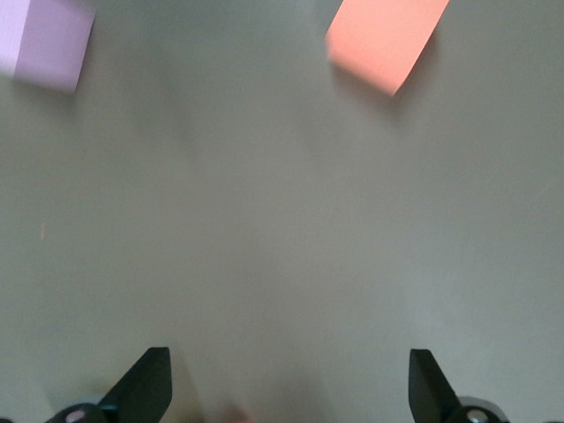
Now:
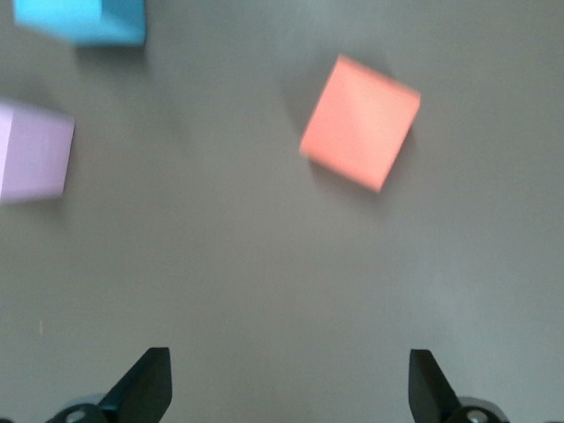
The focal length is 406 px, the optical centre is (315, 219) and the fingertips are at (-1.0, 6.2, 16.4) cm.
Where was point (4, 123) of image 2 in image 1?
out of view
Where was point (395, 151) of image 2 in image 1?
[420, 47]
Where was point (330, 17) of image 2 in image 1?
out of view
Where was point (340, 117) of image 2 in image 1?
[368, 6]
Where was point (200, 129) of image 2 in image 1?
[223, 26]
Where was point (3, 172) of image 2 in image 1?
[20, 43]
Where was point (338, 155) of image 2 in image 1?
[360, 53]
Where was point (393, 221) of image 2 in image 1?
[411, 134]
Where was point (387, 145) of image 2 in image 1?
[413, 39]
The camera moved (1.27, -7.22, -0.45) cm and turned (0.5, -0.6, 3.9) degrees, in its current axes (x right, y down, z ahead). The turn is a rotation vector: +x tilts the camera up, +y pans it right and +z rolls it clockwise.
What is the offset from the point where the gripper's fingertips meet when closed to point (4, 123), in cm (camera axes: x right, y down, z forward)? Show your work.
Match in image 1: out of view, so can't triangulate
Estimated depth ~ 27.6 cm
Right of the camera ~ -21.4 cm
Down from the camera ~ -6.6 cm
From the fingertips = (right, down, depth) - fingertips = (-21.4, -6.6, 27.6) - (-1.0, 6.2, 16.4) = (-20.4, -12.8, 11.2) cm
Would the fingertips close on that exact spot? no
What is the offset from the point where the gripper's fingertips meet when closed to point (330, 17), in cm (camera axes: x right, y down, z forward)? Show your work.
Match in image 1: out of view, so can't triangulate
Estimated depth ~ 30.6 cm
Right of the camera ~ 1.2 cm
Down from the camera ~ -15.4 cm
From the fingertips = (right, down, depth) - fingertips = (1.2, -15.4, 30.6) - (-1.0, 6.2, 16.4) = (2.2, -21.6, 14.2) cm
Would the fingertips close on that exact spot? no
